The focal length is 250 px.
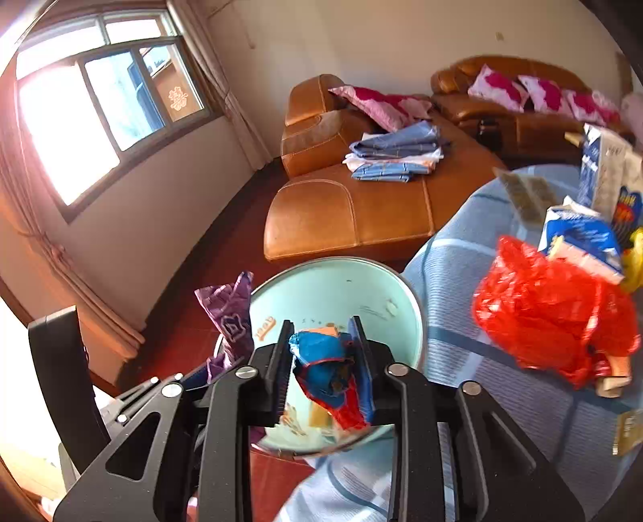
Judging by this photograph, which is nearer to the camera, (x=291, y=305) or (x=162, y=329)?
(x=291, y=305)

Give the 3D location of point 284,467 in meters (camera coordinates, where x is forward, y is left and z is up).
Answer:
(0.581, 0.104, -0.641)

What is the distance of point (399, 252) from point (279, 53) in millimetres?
2363

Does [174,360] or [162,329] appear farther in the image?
[162,329]

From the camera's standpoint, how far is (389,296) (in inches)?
10.38

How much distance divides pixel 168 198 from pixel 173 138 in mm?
493

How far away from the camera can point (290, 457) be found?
0.141m

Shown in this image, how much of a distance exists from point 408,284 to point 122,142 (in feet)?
6.060

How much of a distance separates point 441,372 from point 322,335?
10.4 cm

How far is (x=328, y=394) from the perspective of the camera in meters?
0.097

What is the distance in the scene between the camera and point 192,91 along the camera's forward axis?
5.684ft

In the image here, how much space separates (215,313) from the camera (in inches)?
7.33

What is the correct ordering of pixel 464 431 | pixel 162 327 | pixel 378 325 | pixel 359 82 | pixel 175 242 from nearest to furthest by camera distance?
1. pixel 464 431
2. pixel 378 325
3. pixel 162 327
4. pixel 175 242
5. pixel 359 82

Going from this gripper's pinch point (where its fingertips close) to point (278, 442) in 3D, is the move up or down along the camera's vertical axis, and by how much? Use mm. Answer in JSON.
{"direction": "down", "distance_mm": 106}

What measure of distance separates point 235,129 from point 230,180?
1.887 feet

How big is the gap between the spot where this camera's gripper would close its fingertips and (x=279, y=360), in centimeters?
4.5

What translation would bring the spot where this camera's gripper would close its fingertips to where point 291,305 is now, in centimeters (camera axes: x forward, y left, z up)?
(19.4, 3.6, -1.8)

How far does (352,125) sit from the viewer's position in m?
1.072

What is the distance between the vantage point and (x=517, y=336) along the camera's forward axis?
4.33 inches

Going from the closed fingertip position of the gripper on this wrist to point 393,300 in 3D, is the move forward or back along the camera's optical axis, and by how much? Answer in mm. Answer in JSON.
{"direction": "forward", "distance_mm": 130}

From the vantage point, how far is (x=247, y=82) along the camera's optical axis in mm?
2007

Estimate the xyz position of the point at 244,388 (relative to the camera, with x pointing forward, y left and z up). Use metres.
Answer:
(0.069, 0.023, -0.040)

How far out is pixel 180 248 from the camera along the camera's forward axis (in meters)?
1.529

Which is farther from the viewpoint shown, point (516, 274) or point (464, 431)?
point (516, 274)

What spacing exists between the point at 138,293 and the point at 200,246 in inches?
24.68

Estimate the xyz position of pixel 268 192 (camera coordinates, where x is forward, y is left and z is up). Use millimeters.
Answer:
(2207, 460, 662)

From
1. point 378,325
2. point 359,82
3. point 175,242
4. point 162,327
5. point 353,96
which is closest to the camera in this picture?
point 378,325
